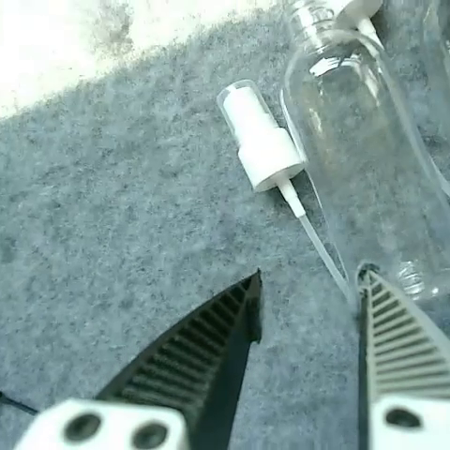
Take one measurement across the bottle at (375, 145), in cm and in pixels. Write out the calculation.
Real size: about 4.6 cm
Edge pixels: (308, 173), (416, 129)
Size in pixels = sqrt((416 - 308)^2 + (173 - 129)^2) = 117 px
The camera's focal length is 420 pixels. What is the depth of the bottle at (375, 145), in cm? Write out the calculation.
Distance = focal length * real size / size in pixels = 420 * 4.6 / 117 = 16.5 cm
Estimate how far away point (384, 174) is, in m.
0.17
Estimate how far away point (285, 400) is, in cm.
18.1
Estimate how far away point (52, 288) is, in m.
0.20
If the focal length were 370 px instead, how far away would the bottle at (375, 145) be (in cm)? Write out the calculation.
Distance = focal length * real size / size in pixels = 370 * 4.6 / 117 = 14.5 cm
